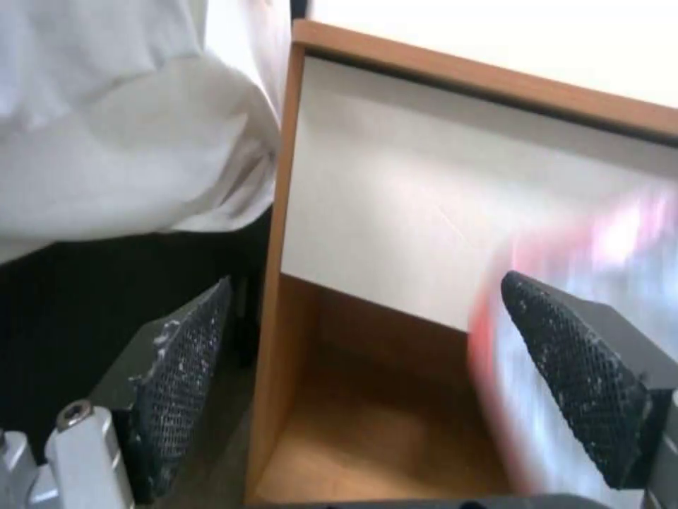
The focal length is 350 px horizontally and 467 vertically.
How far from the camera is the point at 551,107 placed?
256 millimetres

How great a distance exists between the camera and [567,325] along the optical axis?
0.309 feet

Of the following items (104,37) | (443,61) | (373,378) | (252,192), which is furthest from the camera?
(373,378)

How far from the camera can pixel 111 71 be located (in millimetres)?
137

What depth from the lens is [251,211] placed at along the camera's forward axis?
1.290ft

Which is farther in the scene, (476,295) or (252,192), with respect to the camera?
(252,192)

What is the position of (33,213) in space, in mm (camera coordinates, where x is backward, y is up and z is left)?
(-159, 16, 142)

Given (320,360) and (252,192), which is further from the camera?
(320,360)

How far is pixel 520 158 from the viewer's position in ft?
0.91

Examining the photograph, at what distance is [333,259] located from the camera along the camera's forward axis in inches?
12.76

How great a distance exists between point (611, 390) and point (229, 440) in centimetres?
52.8

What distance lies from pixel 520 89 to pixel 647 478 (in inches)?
9.12

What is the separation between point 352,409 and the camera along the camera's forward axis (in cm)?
54.3

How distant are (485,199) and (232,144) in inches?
9.34

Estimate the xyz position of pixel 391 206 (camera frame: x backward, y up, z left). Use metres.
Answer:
(-0.304, 0.035, -0.047)

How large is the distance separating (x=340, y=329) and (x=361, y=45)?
45.2 cm

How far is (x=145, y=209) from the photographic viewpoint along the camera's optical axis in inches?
8.91

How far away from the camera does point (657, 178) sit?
0.26m

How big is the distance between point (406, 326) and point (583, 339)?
0.56 m

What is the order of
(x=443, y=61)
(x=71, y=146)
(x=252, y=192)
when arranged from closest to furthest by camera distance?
(x=71, y=146) → (x=443, y=61) → (x=252, y=192)

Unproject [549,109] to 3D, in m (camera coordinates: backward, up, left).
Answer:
(-0.259, 0.085, -0.160)

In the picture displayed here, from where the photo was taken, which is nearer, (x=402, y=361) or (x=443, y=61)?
(x=443, y=61)

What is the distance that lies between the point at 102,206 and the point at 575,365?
0.22 meters
